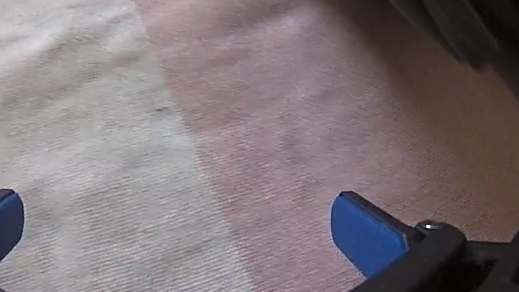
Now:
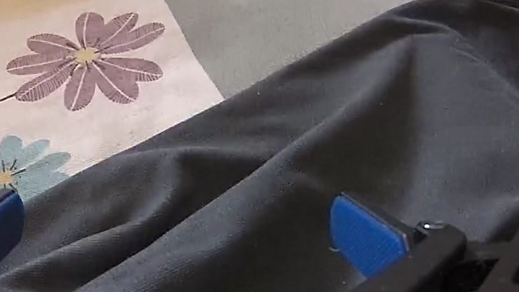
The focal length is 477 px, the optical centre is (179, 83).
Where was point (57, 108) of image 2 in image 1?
out of view
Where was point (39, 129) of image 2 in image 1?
out of view
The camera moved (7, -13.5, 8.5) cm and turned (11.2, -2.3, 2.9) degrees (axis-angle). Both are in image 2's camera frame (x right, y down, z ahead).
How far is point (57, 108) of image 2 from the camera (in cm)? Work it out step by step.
Match in image 1: out of view, so can't triangulate
Depth by eye ≈ 28.9 cm
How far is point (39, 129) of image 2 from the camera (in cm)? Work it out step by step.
Match in image 1: out of view, so can't triangulate
Depth by eye ≈ 27.6 cm
